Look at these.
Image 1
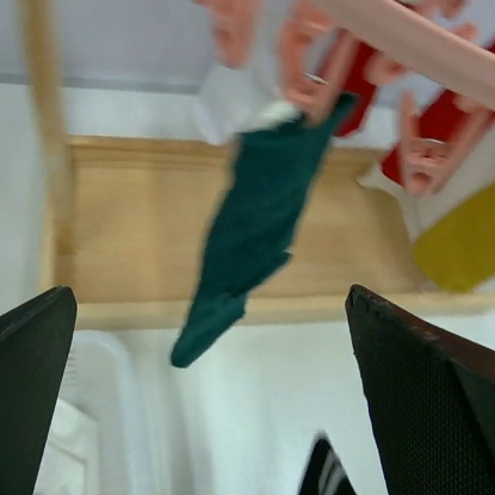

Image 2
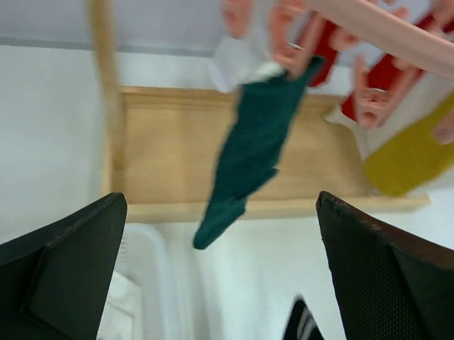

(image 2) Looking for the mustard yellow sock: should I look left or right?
right

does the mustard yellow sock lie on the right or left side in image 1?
right

